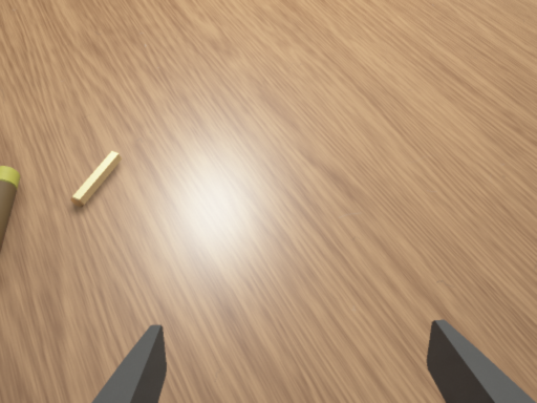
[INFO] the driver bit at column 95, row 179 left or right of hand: left
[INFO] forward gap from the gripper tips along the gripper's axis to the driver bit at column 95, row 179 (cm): 9.7
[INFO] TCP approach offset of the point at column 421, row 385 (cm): 3.8
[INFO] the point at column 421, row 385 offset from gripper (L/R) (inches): 2.2 to the right
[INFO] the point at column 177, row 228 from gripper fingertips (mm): 100
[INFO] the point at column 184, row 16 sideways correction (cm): 6.9 to the left
